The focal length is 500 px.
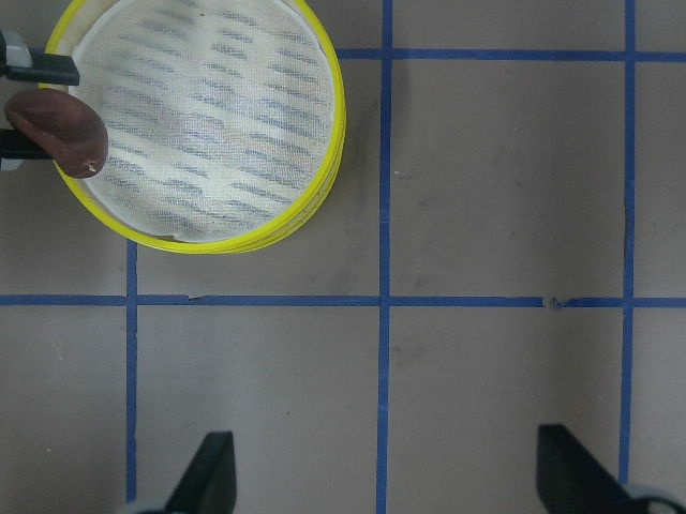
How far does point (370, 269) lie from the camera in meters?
0.479

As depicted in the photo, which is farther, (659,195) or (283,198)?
(659,195)

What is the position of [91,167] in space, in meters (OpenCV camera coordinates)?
(-0.174, -0.058, 0.334)

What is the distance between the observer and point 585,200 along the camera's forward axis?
47.9cm

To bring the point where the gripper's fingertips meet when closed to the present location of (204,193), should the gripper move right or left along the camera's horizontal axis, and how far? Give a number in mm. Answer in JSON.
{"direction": "left", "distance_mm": 124}

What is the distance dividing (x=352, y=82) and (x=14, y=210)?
1.139 ft

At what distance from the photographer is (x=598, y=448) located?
485 millimetres

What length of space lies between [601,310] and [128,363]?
1.518 feet

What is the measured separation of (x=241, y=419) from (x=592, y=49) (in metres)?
0.493

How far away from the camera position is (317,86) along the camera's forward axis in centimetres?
38.2

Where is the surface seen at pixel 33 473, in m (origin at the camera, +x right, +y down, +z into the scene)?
(-0.309, 0.216, 0.480)

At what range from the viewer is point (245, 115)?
1.271 feet

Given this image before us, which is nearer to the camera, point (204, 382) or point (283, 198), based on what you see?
point (283, 198)

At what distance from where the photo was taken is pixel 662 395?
0.484 meters

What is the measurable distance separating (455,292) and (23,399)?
43.2cm

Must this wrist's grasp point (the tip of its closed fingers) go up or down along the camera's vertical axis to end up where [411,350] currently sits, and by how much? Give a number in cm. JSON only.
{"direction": "down", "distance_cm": 3.4}

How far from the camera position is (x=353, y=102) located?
476mm

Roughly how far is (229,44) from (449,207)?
24.2cm

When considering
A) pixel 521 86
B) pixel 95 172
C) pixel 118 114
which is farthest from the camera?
pixel 521 86

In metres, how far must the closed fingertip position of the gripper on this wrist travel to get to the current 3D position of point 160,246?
0.263

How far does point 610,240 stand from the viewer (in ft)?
1.574

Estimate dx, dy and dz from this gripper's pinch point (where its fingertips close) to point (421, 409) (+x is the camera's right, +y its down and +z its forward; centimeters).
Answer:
(6.0, 9.2, 32.2)

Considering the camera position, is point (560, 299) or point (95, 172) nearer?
point (95, 172)

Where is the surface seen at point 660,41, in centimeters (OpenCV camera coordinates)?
(30.1, -20.6, 47.6)

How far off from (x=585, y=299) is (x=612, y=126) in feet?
0.554

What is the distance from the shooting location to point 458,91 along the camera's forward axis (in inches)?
18.73

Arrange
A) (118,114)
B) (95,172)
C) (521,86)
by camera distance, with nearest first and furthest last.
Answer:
(95,172), (118,114), (521,86)
